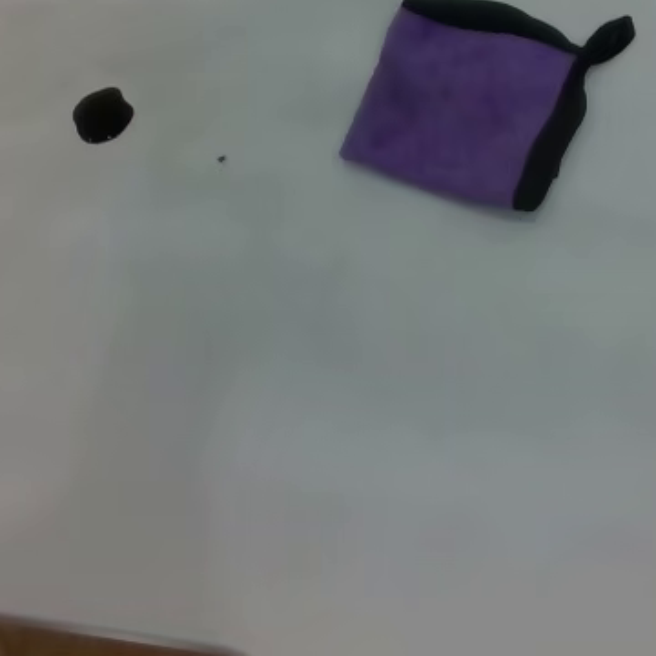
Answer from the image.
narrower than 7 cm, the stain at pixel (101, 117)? Yes
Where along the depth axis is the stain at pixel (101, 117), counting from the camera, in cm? 61.0 cm
